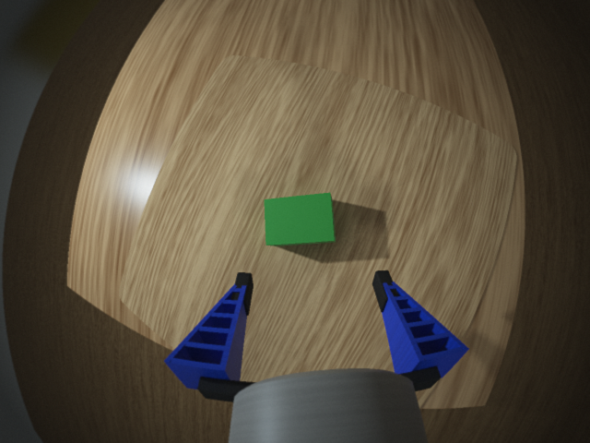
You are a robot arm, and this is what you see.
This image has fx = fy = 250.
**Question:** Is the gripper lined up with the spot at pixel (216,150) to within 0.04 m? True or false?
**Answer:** False.

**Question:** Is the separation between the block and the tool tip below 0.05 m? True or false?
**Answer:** False.

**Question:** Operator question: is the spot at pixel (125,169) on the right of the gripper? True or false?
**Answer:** False.

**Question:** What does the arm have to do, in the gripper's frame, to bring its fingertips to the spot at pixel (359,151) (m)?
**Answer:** 0.046 right; 0.038 up; 0.110 forward

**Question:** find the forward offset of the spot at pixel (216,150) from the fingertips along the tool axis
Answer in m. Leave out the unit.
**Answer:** 0.141

